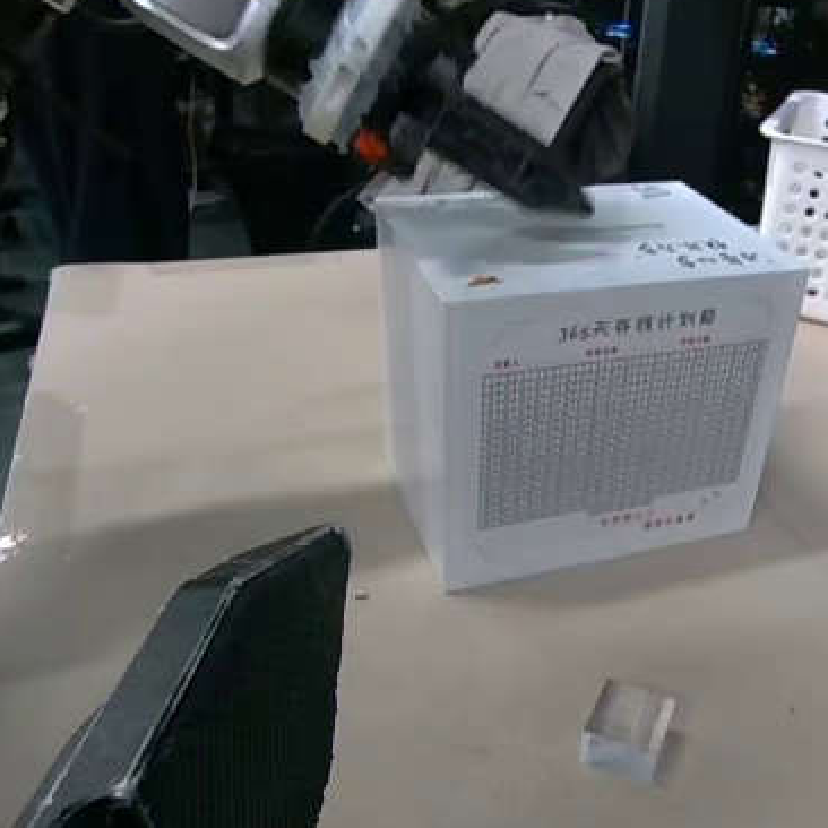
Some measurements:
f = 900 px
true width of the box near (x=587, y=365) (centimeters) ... 18.7
